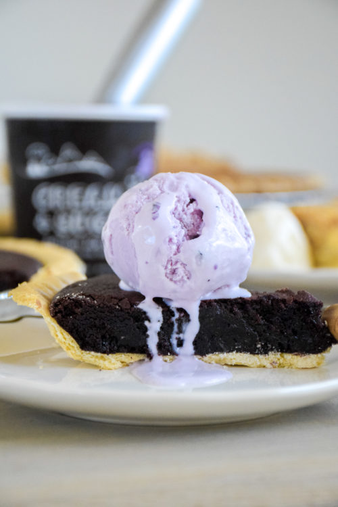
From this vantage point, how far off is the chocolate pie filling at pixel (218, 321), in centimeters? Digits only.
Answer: 35.8
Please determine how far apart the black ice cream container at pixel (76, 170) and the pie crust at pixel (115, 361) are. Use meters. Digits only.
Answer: 0.215
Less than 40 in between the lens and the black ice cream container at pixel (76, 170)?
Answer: Yep.
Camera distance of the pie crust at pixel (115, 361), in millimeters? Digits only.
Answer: 353
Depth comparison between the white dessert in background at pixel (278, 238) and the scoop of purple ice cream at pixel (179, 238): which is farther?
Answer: white dessert in background
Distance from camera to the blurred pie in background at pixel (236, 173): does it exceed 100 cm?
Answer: Nope.
